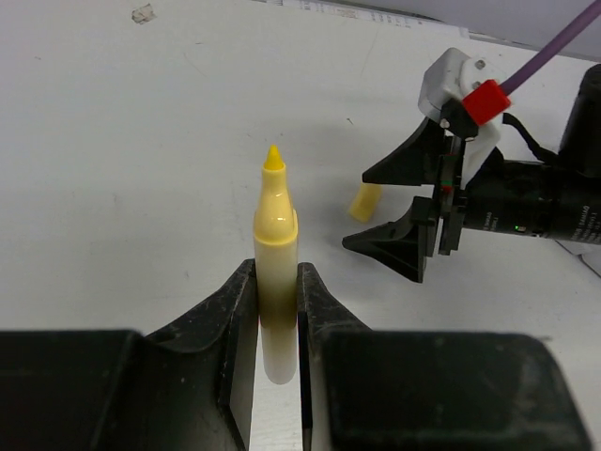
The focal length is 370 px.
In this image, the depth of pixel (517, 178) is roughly 26.2cm.
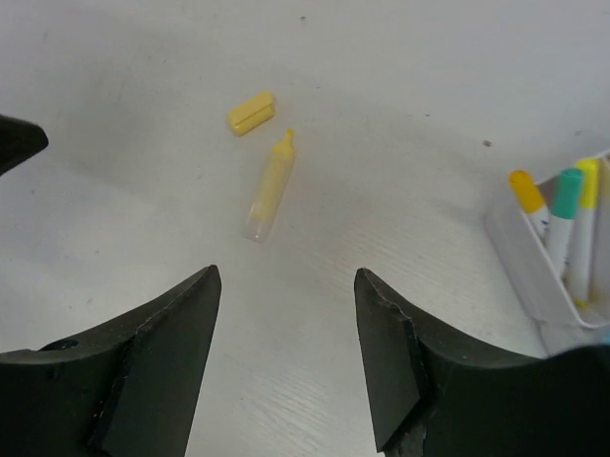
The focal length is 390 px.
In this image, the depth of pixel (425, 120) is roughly 34.0cm.
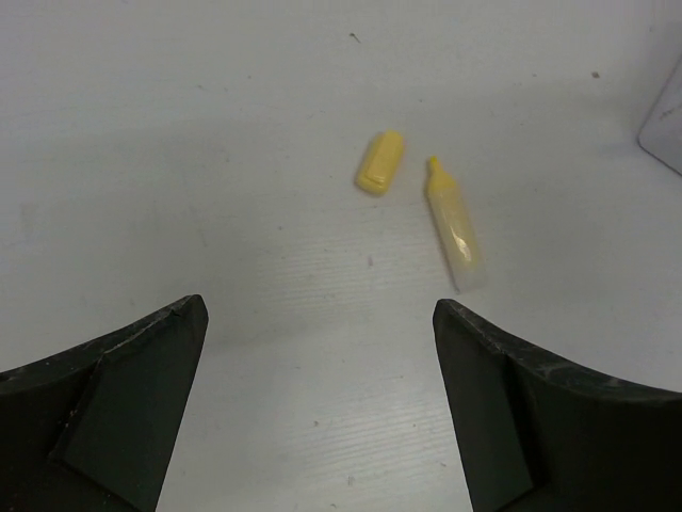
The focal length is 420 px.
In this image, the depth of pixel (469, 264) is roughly 30.3cm.
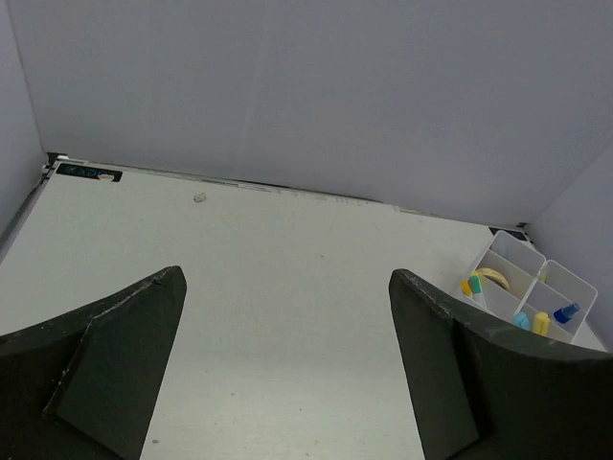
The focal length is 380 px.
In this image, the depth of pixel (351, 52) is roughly 65.8cm.
